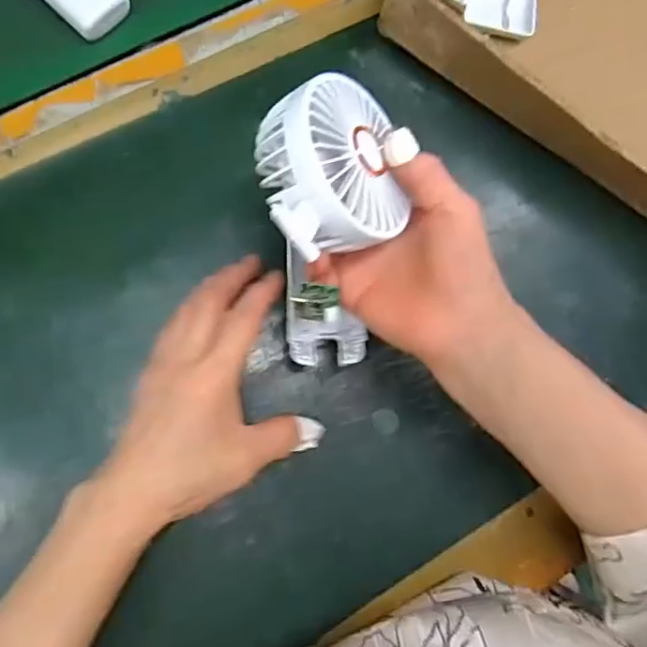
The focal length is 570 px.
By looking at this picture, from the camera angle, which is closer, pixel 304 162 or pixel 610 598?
pixel 304 162

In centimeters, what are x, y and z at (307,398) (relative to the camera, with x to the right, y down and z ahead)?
(-1.4, 4.3, 37.4)

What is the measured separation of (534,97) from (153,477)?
1.060 feet

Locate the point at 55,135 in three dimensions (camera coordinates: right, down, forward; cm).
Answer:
(-18.9, -13.3, 36.4)

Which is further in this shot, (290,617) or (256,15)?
(256,15)

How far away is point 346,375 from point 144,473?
14.5 centimetres

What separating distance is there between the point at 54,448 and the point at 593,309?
0.356 metres

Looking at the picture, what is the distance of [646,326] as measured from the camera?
41.6 centimetres

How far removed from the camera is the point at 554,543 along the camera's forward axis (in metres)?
0.387

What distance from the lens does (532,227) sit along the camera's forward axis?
409mm

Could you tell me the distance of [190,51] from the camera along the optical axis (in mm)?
388

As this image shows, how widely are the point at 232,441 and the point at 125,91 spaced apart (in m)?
0.256

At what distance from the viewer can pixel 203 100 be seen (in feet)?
1.262

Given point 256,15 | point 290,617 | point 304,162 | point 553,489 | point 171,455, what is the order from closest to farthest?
point 304,162 → point 171,455 → point 553,489 → point 290,617 → point 256,15

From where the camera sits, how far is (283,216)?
9.76 inches

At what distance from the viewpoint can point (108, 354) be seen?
1.171 ft

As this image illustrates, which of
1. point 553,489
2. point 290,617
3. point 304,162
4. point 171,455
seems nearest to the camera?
point 304,162

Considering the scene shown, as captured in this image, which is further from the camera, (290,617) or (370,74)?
(370,74)

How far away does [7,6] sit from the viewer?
484mm

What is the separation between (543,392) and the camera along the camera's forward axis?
298mm

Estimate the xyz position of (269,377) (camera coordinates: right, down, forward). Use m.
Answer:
(-0.038, 0.030, 0.370)

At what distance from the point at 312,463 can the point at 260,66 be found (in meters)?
0.277

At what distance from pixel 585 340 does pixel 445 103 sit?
186 mm
